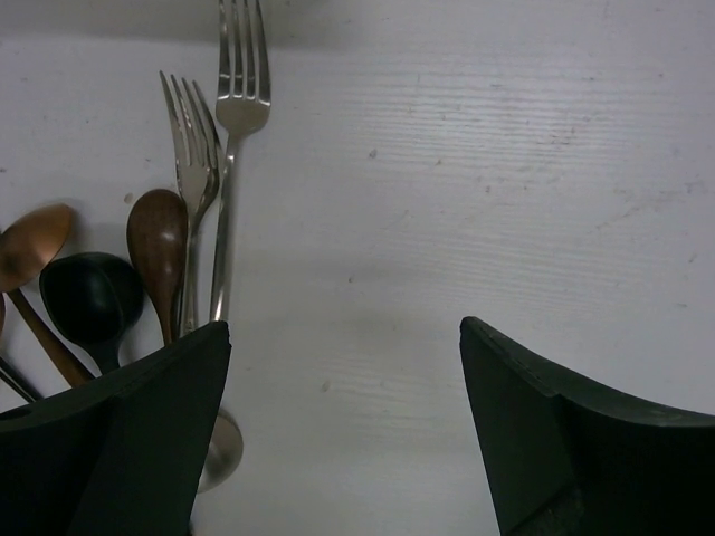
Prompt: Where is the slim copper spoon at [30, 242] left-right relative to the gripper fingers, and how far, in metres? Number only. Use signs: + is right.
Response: -0.158

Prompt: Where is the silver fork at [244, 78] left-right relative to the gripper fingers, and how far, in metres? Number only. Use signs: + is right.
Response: -0.050

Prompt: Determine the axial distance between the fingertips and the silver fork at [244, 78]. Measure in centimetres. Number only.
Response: 12.6

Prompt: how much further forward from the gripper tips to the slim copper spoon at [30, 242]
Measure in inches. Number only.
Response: 2.8

